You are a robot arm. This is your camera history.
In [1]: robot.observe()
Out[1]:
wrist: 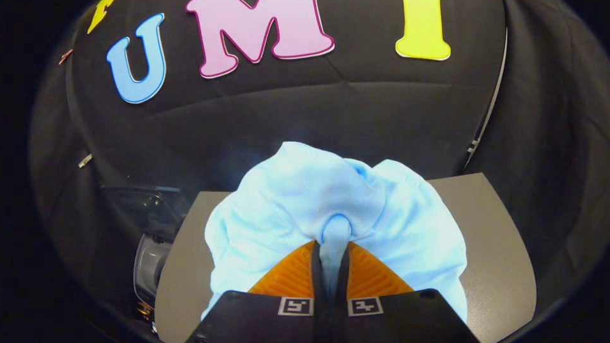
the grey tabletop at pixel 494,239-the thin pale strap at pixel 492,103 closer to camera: The grey tabletop
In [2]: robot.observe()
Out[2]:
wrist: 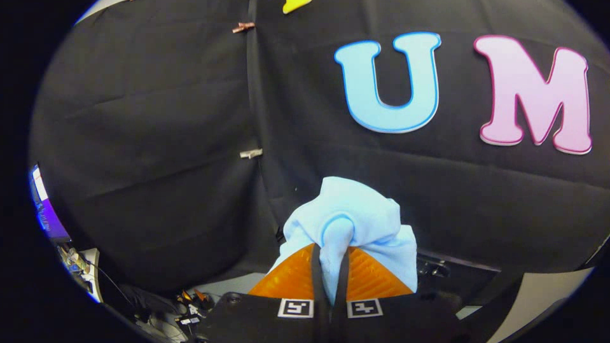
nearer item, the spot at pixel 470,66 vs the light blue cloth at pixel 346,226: The light blue cloth at pixel 346,226
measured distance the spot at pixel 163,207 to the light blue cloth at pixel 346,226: 36 in
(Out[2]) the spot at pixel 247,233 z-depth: 42 in
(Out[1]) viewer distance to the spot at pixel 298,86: 18 in
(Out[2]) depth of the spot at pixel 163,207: 29 in
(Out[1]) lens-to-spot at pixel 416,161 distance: 24 in
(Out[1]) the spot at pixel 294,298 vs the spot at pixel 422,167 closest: The spot at pixel 294,298
